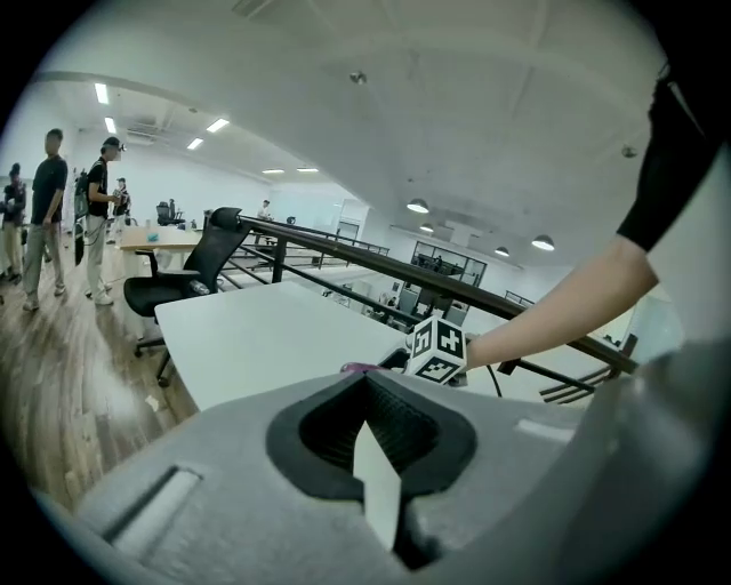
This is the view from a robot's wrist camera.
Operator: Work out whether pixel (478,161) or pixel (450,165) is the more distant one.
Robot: Pixel (450,165)
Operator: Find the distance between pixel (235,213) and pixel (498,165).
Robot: Roughly 389 cm
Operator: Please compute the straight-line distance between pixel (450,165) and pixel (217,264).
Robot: Roughly 400 cm
